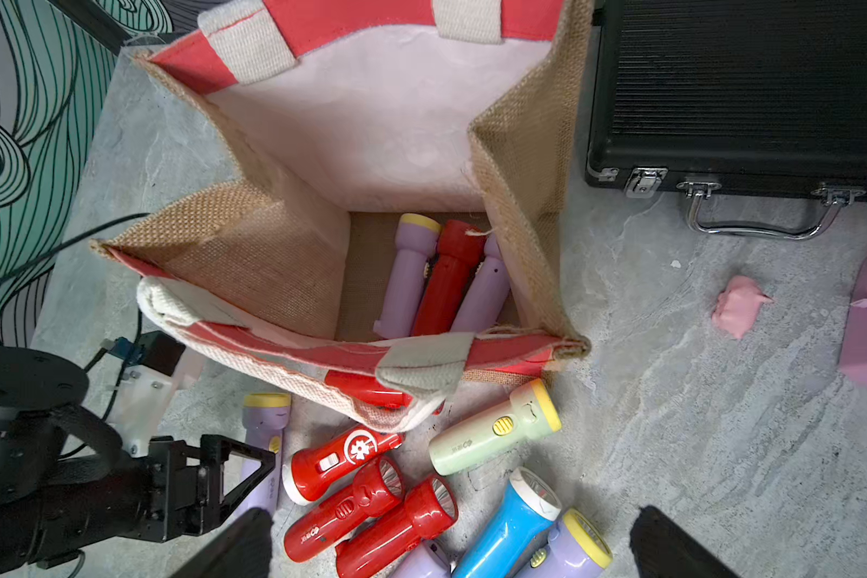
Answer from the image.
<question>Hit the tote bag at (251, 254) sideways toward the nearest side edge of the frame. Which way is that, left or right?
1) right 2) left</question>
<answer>2</answer>
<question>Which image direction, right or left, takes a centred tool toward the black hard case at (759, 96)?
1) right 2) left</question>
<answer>1</answer>
